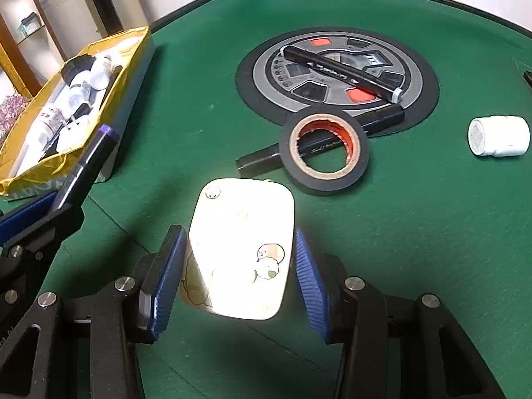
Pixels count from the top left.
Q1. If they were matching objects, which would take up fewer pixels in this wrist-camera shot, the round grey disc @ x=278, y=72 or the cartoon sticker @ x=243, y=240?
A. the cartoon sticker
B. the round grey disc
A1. B.

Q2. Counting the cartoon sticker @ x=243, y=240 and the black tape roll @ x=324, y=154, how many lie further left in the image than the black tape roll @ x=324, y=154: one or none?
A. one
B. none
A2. A.

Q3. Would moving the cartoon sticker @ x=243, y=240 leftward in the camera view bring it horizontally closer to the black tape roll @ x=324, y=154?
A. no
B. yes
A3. A.

